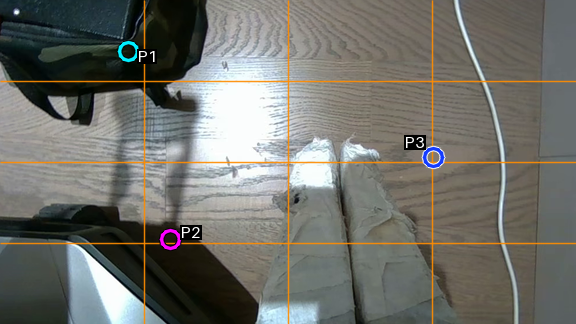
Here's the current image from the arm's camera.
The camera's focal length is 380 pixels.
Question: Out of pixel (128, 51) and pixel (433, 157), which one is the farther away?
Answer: Pixel (433, 157)

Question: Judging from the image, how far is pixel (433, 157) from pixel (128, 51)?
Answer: 462mm

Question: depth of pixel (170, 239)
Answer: 608mm

